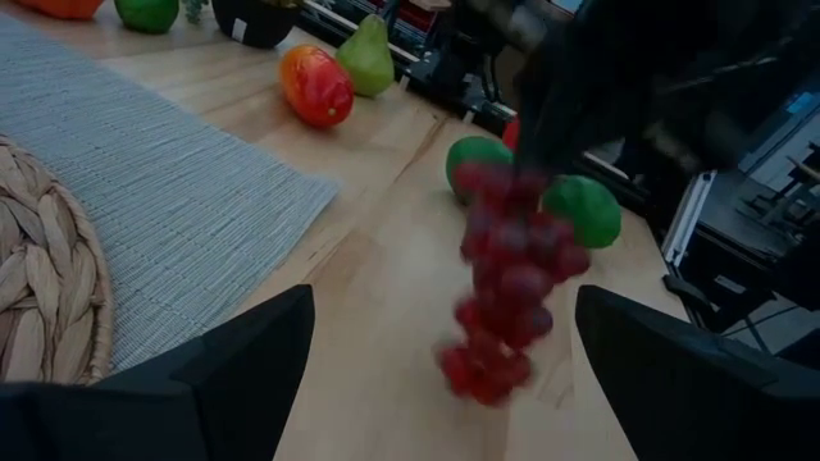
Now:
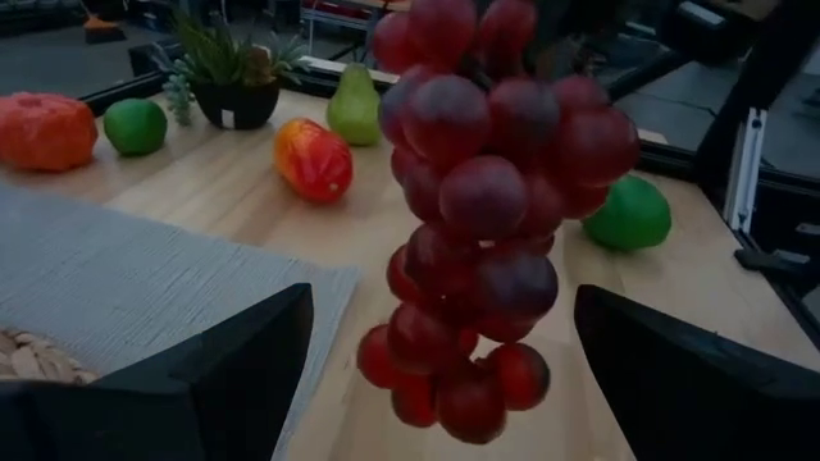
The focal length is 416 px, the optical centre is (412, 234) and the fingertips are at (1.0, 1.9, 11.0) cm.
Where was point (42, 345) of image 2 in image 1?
[21, 151]
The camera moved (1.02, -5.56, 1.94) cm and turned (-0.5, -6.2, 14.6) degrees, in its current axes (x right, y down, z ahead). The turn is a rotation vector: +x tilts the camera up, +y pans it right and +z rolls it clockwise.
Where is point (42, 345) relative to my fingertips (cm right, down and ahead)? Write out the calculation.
Same point in image 1: (21, 151)
Lens distortion: small
With the camera's turn undone = (21, 151) rotated by (0.5, 6.2, -14.6) degrees = (90, 242)
Shift in y = 242 - 345 = -103 px
Pixels from centre = 242 - 234 = 8 px
Depth = (focal length × move down - pixels from centre × move ahead) / shift = (416 × (-5.56) - 8 × 1.94) / (-103) = (-2312.96 - 15.52) / (-103) = -2328.48 / (-103) = 22.6 cm
Right of the camera ≈ -20.4 cm
Down from the camera ≈ 6.1 cm
From the fingertips = (right, down, depth) - fingertips = (-20.4, 6.1, 22.6) - (1.0, 1.9, 11.0) = (-21.4, 4.2, 11.6) cm
Between the fingers? no
